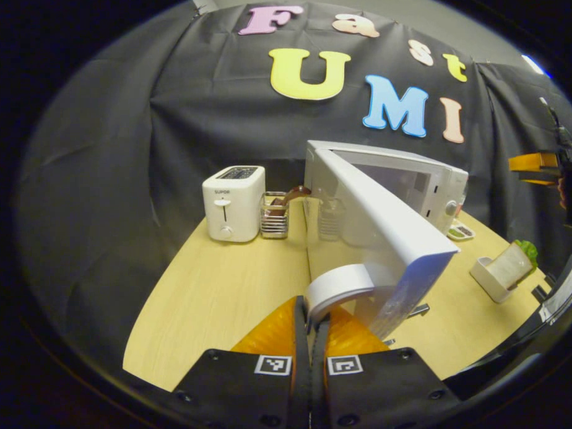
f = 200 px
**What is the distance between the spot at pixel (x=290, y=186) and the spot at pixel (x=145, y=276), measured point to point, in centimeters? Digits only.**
77.0

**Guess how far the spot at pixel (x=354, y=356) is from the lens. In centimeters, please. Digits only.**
6.3

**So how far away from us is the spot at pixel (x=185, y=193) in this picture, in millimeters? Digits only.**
771

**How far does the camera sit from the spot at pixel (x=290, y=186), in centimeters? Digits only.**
79.8

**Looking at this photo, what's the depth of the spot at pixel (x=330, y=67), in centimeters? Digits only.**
58.9

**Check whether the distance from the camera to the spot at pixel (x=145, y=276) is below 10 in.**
No.

